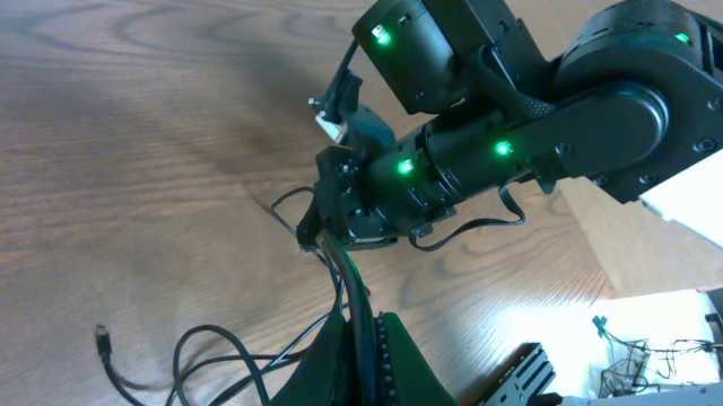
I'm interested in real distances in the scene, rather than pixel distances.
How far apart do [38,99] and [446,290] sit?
567 millimetres

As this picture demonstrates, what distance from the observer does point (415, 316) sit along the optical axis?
20.95 inches

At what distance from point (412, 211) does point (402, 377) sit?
0.584 ft

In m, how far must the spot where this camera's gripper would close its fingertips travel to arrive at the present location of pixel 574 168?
0.128

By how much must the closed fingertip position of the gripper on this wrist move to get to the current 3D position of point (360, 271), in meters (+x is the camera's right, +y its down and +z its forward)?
(-0.003, 0.060, 0.413)

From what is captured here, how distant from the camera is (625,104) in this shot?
0.457 ft

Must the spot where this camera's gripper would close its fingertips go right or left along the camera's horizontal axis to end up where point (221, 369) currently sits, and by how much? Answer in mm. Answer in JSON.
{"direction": "left", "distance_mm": 147}

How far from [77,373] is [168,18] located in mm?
433

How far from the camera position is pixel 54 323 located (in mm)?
324

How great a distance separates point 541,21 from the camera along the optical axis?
78.7 centimetres

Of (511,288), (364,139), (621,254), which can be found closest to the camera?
(364,139)

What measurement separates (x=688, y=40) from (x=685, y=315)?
384.4 centimetres

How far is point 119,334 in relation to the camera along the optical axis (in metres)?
0.346

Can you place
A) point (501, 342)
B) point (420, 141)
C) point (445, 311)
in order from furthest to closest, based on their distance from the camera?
point (501, 342), point (445, 311), point (420, 141)

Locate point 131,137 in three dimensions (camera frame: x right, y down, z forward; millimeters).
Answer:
(-263, -76, 412)

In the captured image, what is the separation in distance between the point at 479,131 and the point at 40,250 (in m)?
0.396

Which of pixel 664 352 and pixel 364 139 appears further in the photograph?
pixel 664 352

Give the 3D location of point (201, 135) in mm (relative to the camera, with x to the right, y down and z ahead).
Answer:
(-202, -85, 456)

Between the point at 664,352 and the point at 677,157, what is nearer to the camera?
the point at 677,157

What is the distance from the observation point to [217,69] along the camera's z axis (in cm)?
50.0

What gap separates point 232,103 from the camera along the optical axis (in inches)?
19.46

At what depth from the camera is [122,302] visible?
0.355m

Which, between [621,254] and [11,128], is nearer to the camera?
[11,128]

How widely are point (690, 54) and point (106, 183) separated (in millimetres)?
466

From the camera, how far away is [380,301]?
0.510 meters

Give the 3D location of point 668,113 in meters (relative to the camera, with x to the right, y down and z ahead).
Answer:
(0.118, -0.035, 0.140)

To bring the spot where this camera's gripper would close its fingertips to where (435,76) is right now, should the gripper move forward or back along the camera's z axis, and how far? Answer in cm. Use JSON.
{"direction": "forward", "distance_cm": 8.6}
